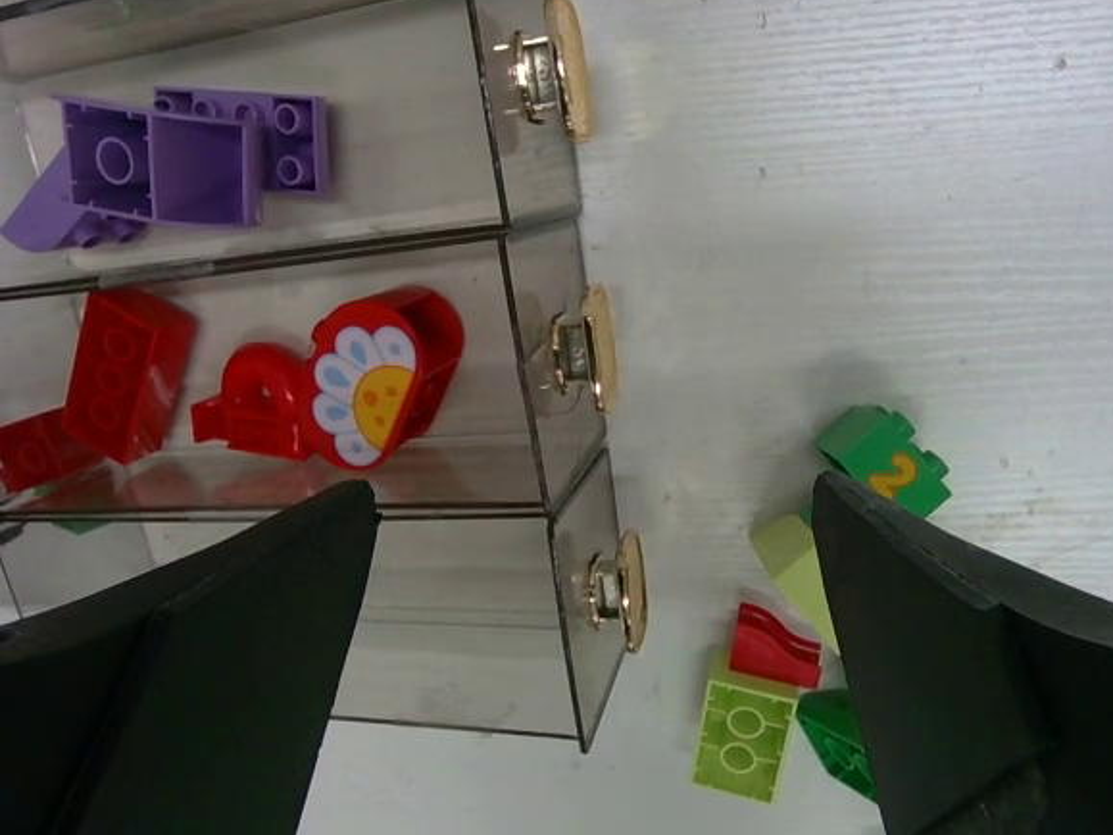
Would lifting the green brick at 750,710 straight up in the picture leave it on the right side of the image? yes
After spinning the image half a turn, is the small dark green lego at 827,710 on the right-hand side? no
